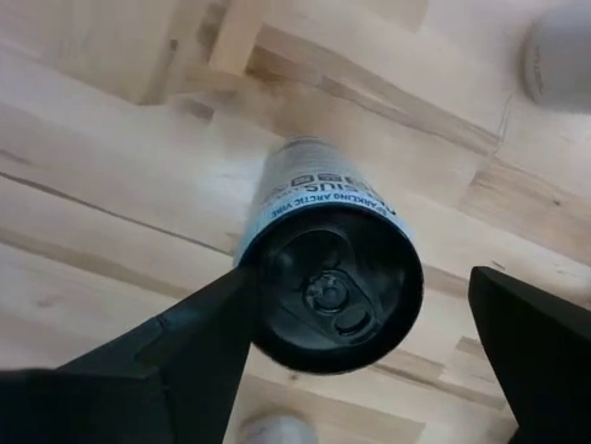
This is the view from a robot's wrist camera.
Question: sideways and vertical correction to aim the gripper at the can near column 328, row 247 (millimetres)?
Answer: 12 to the left, 8 up

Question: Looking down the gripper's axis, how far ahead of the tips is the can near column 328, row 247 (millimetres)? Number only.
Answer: 8

